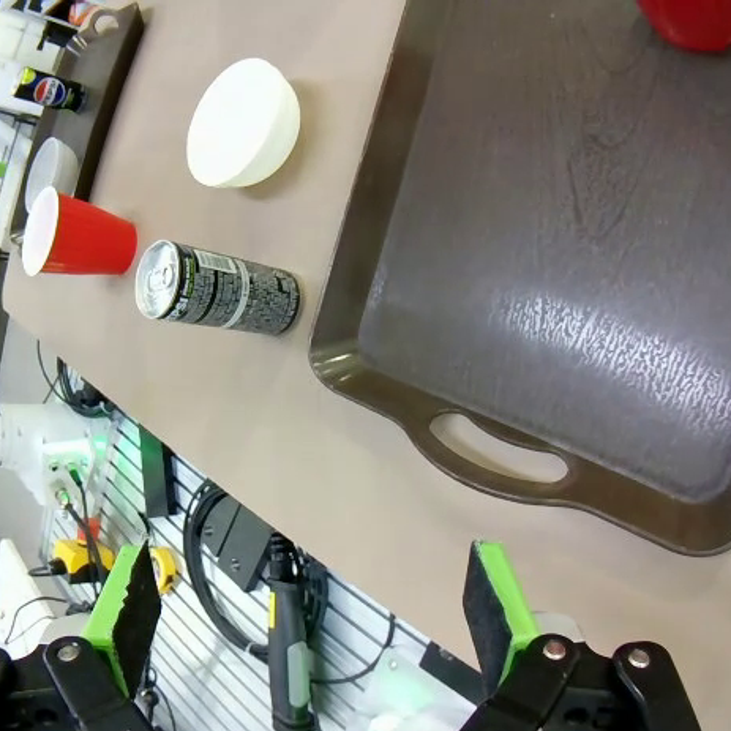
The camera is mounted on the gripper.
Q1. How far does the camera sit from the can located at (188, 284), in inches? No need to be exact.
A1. 14 inches

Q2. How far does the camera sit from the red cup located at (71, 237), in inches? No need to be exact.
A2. 21 inches

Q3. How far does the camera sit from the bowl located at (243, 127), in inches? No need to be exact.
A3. 16 inches

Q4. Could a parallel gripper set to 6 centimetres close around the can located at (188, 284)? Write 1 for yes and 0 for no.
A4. 1

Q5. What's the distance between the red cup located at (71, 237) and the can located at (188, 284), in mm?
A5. 271 millimetres

